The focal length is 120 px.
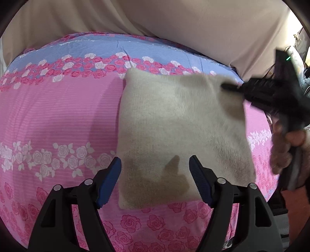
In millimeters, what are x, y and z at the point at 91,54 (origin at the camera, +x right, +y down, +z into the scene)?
(-200, -224, 286)

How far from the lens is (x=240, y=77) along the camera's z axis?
0.53 m

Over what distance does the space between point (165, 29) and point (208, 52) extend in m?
0.23

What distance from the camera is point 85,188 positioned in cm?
6.5

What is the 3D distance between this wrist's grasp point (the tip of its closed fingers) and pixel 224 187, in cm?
8.3

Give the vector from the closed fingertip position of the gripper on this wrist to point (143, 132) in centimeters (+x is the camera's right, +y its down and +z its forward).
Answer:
(-1.7, -2.5, 4.2)

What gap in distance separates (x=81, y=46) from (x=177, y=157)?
455mm

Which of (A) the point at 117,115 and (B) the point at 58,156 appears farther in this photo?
(A) the point at 117,115

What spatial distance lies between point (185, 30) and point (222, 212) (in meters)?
0.56

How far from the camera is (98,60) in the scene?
28.0 centimetres

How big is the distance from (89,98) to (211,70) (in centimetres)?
46.8

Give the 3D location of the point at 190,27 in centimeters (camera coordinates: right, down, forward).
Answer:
(14.6, -40.5, 34.8)

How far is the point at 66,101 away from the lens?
0.20 metres

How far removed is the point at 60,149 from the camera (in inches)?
6.23

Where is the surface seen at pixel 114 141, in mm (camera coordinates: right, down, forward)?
(-70, 28, 196)

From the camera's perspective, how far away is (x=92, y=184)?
0.07 metres

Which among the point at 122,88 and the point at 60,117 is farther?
the point at 122,88

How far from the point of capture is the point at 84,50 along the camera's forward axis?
28.7 centimetres

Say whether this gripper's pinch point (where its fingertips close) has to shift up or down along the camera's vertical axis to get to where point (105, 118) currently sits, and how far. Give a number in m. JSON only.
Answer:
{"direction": "up", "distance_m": 0.049}

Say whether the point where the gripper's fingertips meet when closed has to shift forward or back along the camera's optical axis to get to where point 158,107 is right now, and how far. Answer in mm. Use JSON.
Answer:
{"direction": "forward", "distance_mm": 69}

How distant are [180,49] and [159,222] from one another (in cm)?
60.1

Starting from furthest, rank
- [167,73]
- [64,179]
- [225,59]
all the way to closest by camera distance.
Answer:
[225,59] > [167,73] > [64,179]

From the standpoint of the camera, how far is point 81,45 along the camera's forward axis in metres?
0.29

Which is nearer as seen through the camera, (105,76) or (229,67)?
(105,76)

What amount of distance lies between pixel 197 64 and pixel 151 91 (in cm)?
32.3

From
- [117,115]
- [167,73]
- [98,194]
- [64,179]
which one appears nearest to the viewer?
[98,194]

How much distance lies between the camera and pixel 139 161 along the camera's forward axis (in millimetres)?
155
